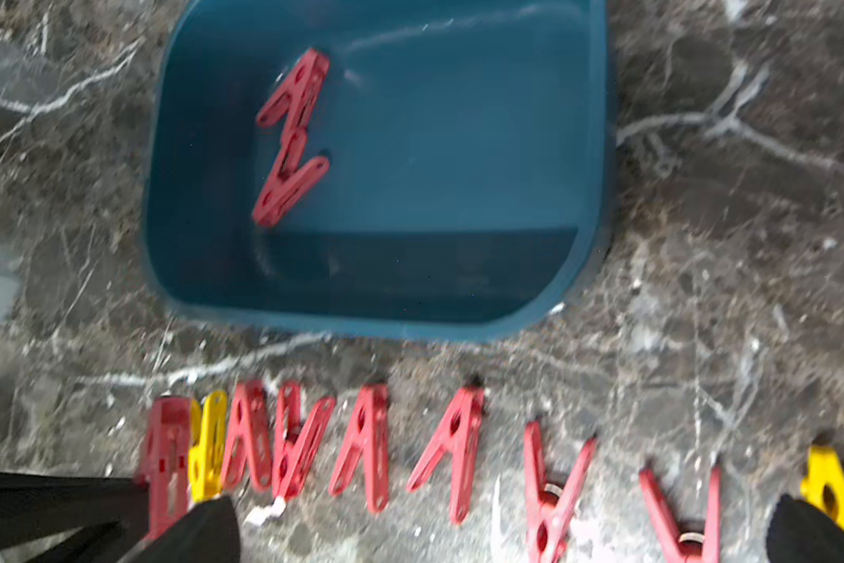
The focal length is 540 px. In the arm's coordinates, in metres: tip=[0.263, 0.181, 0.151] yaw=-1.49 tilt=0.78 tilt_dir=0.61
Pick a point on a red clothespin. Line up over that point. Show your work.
Red clothespin: at (547, 508)
Spot straight below the gripper: (657, 412)
Offset right in the picture ~ -0.044 m
Offset up in the picture ~ -0.037 m
Picture right, in the arm's axes = (cos(yaw), sin(yaw)) = (cos(-1.49), sin(-1.49)) = (0.081, -0.997)
Picture up, in the arm's axes = (-sin(yaw), cos(yaw)) = (0.997, 0.081)
Move = offset right * picture right + offset up * picture up = -0.044 * (0.081, -0.997) + (-0.037) * (0.997, 0.081) = (-0.040, 0.041) m
New position = tip + move = (0.263, 0.181) + (-0.040, 0.041) = (0.223, 0.222) m
Distance to move = sqrt((-0.040)**2 + 0.041**2) = 0.057 m
Already lined up (within 0.02 m)? 0.057 >= 0.02, so no
